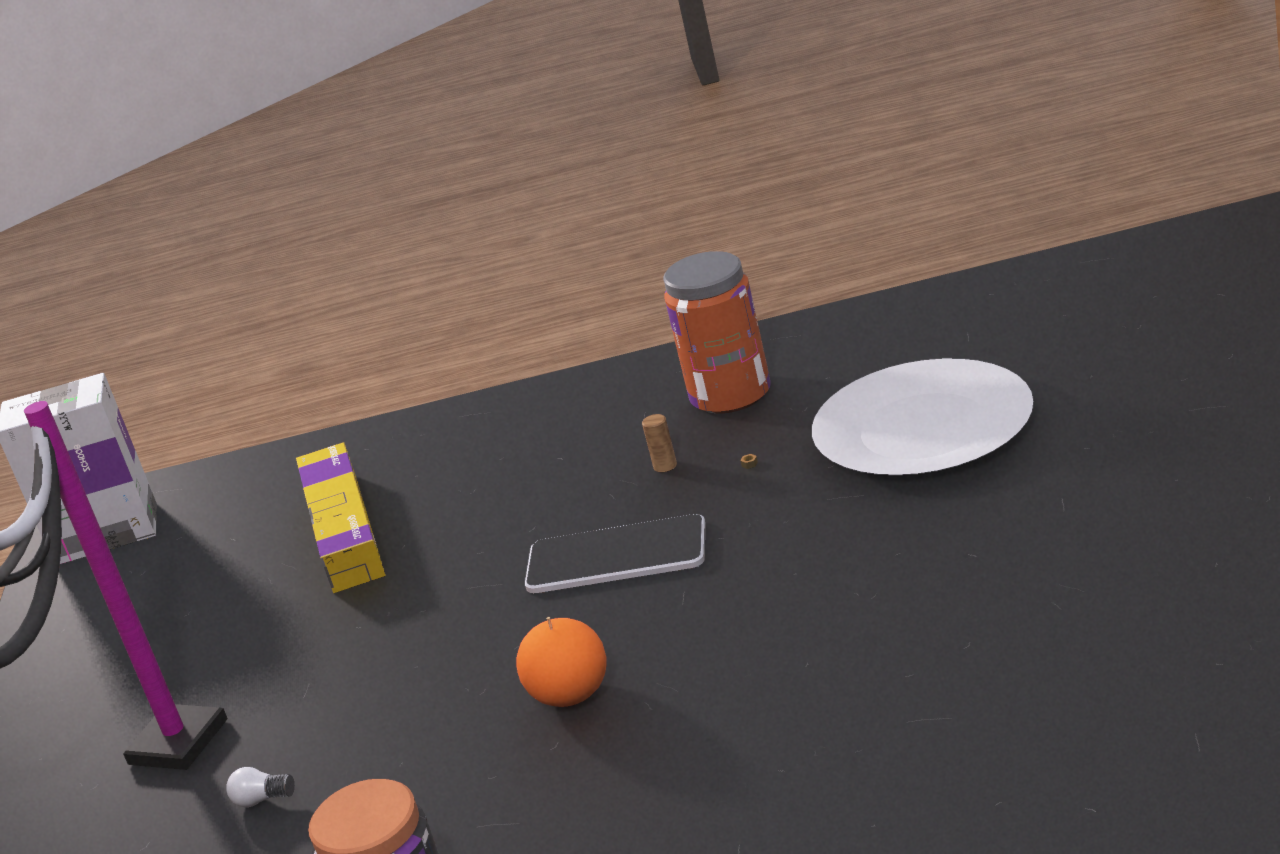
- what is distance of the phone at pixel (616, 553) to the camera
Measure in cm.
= 167
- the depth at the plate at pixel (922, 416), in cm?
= 176
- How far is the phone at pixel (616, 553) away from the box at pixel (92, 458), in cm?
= 52
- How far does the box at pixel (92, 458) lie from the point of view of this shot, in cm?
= 185
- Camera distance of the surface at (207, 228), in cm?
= 449
